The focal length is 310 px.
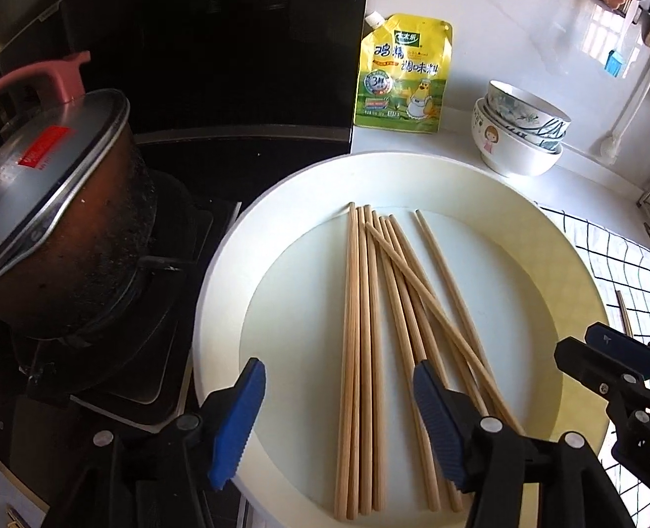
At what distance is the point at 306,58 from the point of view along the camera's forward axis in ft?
0.96

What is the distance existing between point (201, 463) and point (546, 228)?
0.913 feet

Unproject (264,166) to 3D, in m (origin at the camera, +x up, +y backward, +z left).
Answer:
(0.115, -0.338, 0.072)

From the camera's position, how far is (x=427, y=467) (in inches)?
5.96

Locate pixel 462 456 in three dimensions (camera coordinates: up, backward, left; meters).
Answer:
(-0.049, -0.061, -0.035)

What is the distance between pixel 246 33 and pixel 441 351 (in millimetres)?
376

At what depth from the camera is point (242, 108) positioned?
35.2 cm

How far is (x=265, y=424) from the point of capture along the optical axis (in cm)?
16.8

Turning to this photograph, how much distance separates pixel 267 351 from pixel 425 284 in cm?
12.7

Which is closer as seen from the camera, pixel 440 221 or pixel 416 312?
pixel 416 312

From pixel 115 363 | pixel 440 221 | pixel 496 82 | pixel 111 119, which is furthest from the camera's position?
pixel 496 82

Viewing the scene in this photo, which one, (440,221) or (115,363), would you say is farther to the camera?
(440,221)

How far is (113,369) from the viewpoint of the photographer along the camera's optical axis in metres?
0.16

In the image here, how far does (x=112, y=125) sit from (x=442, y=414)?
0.21 m

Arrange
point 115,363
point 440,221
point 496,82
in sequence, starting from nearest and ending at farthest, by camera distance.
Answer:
1. point 115,363
2. point 440,221
3. point 496,82

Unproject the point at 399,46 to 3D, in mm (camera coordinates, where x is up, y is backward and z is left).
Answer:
(292, -319, -93)

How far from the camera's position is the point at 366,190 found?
9.85 inches

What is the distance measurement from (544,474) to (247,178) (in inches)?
13.67

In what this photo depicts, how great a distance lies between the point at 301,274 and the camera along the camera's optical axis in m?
0.23

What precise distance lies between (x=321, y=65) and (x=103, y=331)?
13.57 inches

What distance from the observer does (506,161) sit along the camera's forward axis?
0.32m

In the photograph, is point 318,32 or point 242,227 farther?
point 318,32

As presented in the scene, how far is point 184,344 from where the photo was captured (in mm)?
215
